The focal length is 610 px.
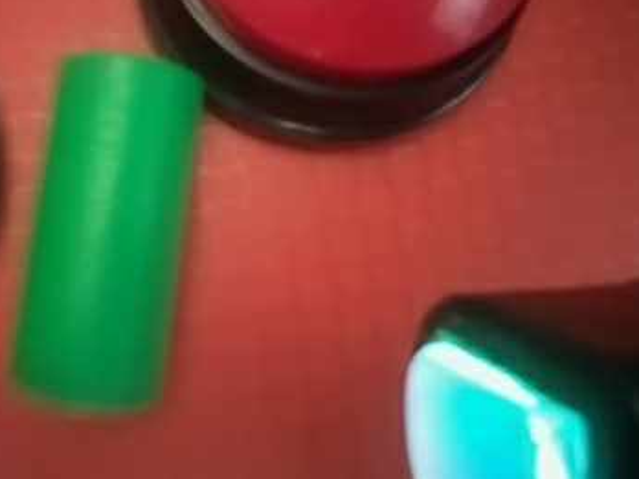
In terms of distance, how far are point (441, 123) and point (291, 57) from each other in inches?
2.05

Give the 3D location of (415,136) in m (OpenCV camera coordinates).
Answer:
(0.023, -0.024, 0.147)

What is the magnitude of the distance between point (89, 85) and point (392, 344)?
8.7 cm

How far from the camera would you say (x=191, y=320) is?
134 mm

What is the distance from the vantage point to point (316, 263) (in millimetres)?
141

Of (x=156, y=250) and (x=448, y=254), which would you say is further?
(x=448, y=254)

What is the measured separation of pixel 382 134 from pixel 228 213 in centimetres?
3.8

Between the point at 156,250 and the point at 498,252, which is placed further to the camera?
the point at 498,252

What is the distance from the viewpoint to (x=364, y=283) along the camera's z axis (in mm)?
143

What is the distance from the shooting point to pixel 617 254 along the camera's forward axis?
0.158 metres

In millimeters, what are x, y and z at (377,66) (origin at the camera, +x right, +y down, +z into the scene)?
(11, -31, 110)

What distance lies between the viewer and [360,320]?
14.2 cm

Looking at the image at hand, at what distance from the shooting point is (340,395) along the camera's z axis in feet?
0.463

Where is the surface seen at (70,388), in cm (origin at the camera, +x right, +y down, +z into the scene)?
(-4.3, 2.7, 10.3)

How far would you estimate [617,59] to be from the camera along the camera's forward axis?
160 mm

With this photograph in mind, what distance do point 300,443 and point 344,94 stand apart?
7.6cm

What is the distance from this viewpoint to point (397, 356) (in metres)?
0.144

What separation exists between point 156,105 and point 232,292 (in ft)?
0.153

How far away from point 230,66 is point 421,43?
0.116 ft

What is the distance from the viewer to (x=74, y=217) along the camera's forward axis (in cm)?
10.5
